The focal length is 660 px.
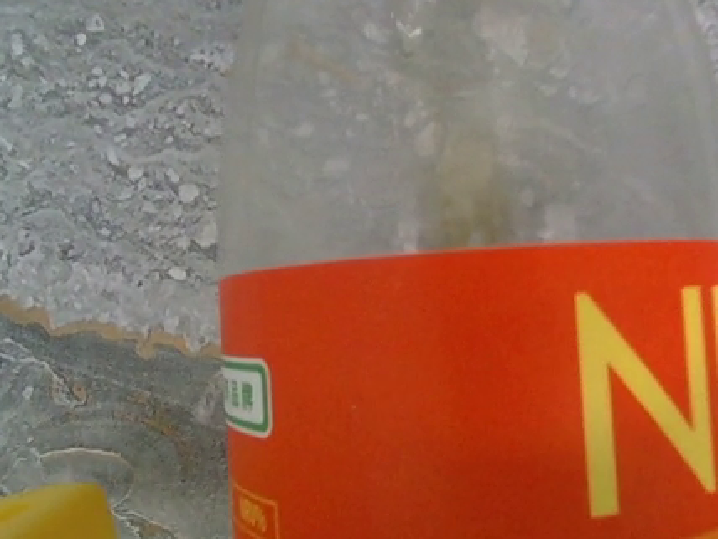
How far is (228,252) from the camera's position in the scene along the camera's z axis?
11.1 centimetres

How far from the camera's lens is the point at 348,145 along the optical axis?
0.108m

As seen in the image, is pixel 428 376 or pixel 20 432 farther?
pixel 20 432

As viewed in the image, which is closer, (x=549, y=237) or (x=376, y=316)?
(x=376, y=316)

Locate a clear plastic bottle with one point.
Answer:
[483, 375]

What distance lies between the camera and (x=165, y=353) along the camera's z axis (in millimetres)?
113

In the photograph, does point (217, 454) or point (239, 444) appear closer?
point (239, 444)

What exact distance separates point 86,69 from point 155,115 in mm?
14

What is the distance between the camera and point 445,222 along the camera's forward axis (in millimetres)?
104

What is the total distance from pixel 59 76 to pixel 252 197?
0.039 metres

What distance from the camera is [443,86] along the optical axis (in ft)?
0.344

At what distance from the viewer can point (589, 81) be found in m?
0.101

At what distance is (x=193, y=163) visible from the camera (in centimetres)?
11.2

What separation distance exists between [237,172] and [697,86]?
75 mm

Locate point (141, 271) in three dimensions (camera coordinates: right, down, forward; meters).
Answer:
(-0.036, 0.000, 0.114)

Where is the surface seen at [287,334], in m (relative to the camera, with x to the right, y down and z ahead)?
(-0.006, 0.005, 0.055)

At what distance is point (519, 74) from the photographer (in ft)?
0.338

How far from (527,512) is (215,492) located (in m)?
0.078
